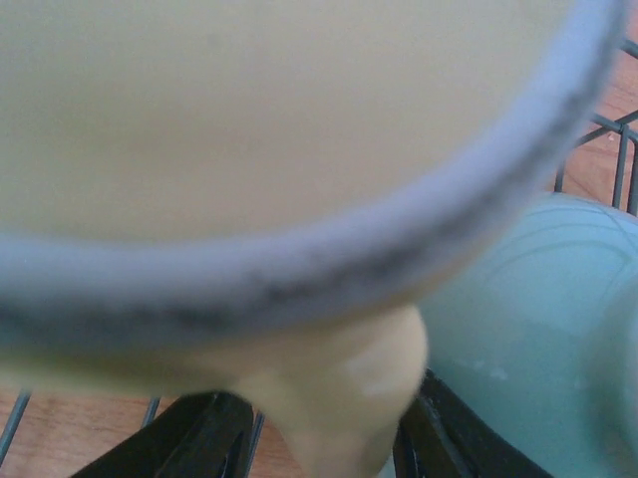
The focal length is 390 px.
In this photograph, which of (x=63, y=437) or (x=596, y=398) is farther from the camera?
(x=63, y=437)

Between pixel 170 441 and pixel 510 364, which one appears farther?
pixel 510 364

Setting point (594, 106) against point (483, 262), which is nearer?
point (483, 262)

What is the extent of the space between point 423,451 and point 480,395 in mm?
19

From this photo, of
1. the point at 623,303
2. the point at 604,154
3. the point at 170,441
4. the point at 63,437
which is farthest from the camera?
the point at 604,154

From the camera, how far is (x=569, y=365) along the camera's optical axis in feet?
0.251

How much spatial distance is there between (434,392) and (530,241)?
45mm

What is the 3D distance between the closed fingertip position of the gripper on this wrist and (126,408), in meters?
0.064

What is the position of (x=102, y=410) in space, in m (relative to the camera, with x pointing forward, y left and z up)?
(0.112, 0.063, -0.050)

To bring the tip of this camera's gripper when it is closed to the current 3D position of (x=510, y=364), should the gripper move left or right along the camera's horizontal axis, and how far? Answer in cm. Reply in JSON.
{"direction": "right", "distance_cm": 3.8}

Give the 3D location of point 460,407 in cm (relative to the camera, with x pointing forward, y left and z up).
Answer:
(6.7, -2.4, -2.9)

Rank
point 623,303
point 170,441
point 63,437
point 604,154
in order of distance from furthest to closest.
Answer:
point 604,154, point 63,437, point 623,303, point 170,441

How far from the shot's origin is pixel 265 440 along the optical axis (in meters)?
0.123

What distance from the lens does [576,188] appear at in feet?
0.612

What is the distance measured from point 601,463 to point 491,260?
0.043 metres

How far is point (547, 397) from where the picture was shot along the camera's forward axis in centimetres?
7.6

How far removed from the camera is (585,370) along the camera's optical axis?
7.5 centimetres

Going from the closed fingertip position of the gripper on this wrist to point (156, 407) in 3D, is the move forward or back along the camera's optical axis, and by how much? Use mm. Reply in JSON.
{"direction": "forward", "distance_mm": 21}

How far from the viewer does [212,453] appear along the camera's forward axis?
69 millimetres

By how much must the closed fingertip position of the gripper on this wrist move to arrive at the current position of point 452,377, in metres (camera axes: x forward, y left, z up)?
(-0.010, -0.028, 0.002)

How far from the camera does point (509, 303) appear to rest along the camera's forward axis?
85 millimetres

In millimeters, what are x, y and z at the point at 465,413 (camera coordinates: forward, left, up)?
(65, -25, -30)

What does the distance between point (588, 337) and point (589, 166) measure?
5.92 inches

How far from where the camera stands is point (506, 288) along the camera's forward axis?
0.286 ft

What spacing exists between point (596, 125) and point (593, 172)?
2.7 cm

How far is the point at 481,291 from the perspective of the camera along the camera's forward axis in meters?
0.089
